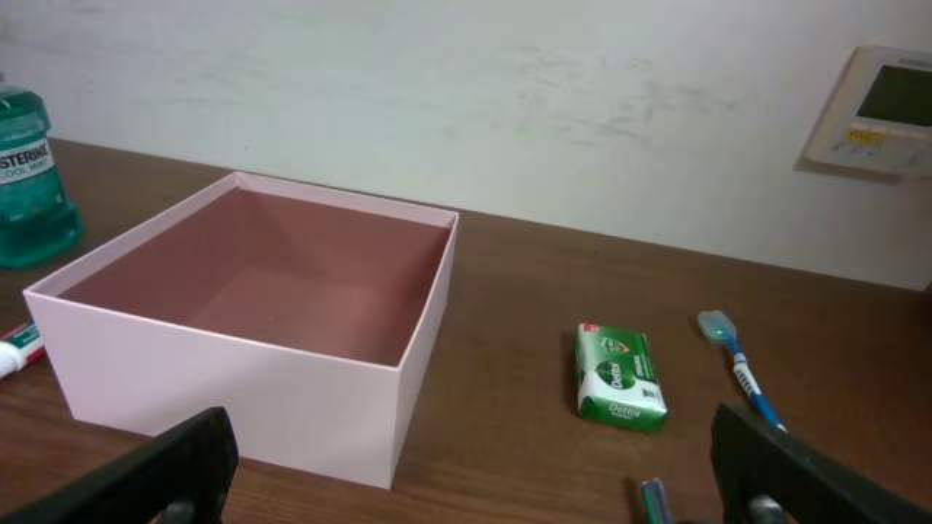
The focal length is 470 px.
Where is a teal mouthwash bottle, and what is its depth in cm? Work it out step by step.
Position in the image: (40, 223)
Edges: (41, 99), (41, 259)
Span in the image = 259 - 99 = 160 px
True span ≈ 13.5 cm
Depth = focal length · true span / span in the image = 470 · 13.5 / 160 = 39.7 cm
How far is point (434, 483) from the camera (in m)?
0.27
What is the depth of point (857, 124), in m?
0.52
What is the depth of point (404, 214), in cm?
38.7
